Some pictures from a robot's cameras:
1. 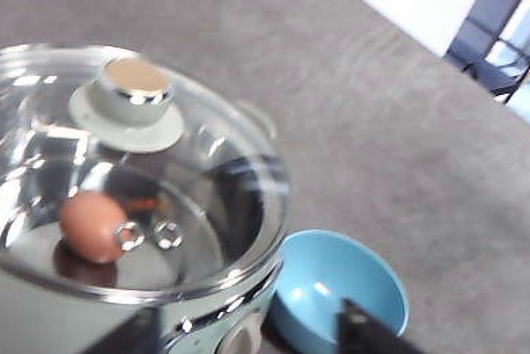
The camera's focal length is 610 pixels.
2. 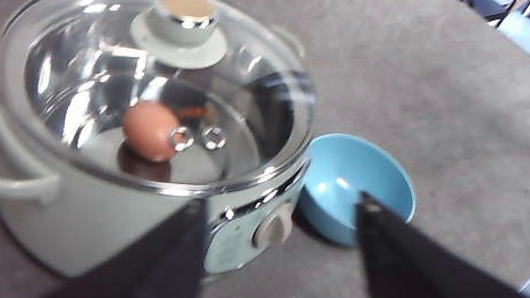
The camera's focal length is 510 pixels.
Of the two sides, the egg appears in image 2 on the left.
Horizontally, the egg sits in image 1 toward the left.
